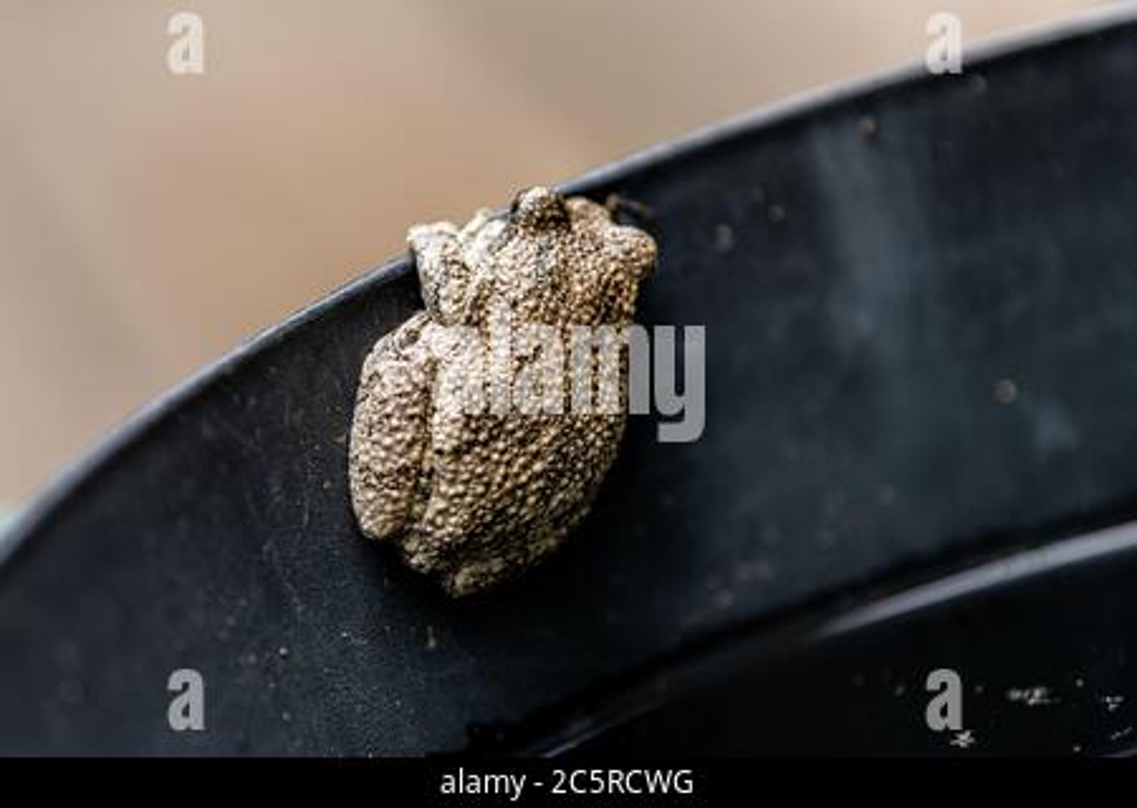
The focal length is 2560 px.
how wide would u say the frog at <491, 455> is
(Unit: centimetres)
The frog at <491, 455> is roughly 2.5 cm across.
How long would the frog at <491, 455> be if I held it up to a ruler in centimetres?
Measured end to end, the frog at <491, 455> is approximately 3.9 cm.
